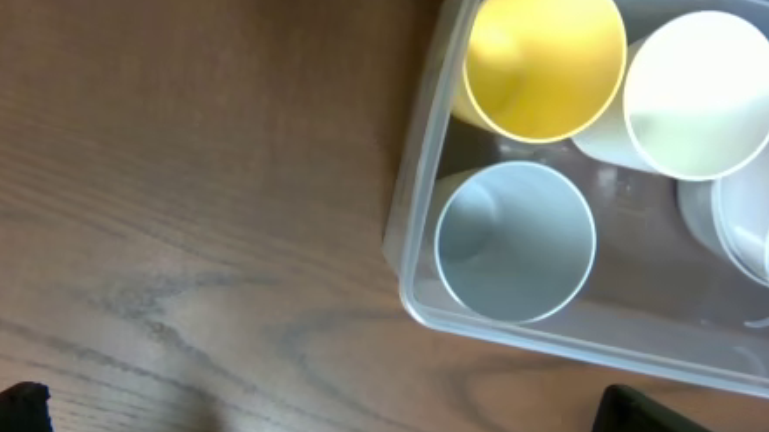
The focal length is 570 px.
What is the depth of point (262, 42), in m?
0.33
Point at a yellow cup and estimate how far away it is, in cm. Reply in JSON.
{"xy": [548, 42], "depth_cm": 29.3}
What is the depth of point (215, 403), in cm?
34.6
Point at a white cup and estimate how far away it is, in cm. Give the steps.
Location: (684, 128)
Endpoints: (630, 64), (761, 147)
Apparent size = √((761 − 630)² + (147 − 64)²) = 155 px
Physical size ≈ 7.2 cm
Depth = focal length × physical size / apparent size = 570 × 7.2 / 155 = 26.5 cm
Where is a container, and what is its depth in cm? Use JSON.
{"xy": [672, 317], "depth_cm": 36.5}
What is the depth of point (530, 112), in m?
0.30
